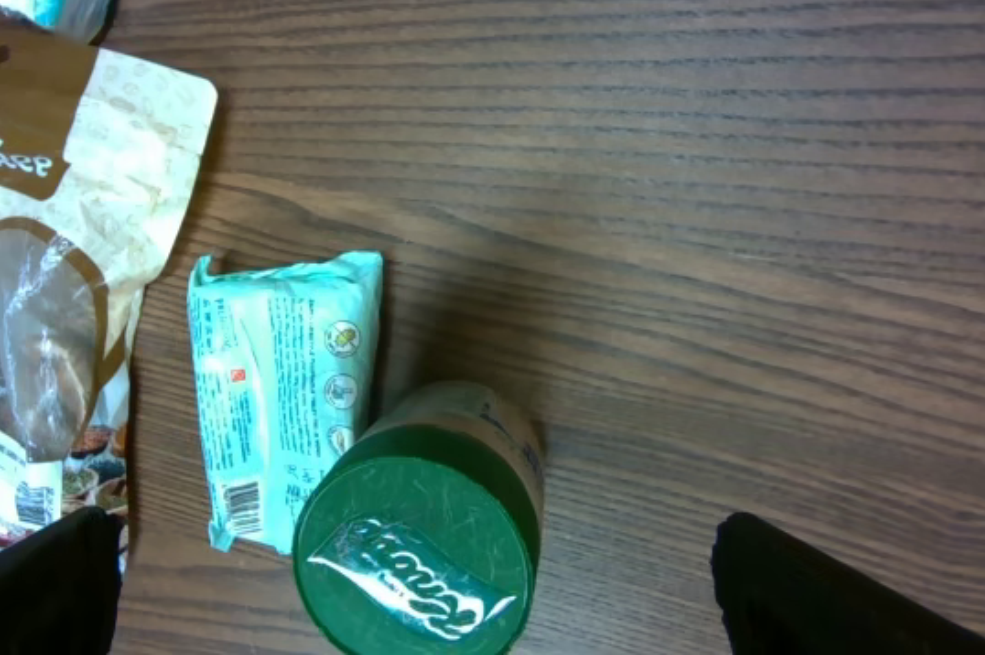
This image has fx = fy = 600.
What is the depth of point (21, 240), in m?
0.22
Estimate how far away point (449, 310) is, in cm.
22.8
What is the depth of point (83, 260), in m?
0.22
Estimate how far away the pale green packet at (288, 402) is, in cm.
22.6
